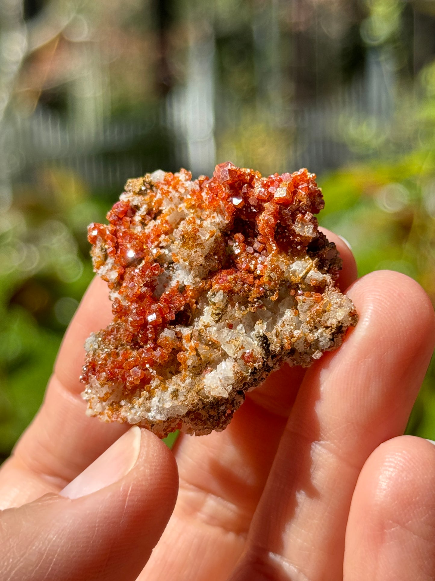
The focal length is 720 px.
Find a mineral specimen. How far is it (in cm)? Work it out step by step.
Position in the image: (208, 294)
Opposite edges: (101, 418), (312, 174)
Apparent size = sqrt((312 - 101)^2 + (418 - 174)^2) = 323 px
True size: about 4.5 cm
Distance = focal length * true size / apparent size = 720 * 4.5 / 323 = 10.0 cm
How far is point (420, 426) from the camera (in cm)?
13.9
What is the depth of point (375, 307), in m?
0.100
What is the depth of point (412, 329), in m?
0.099
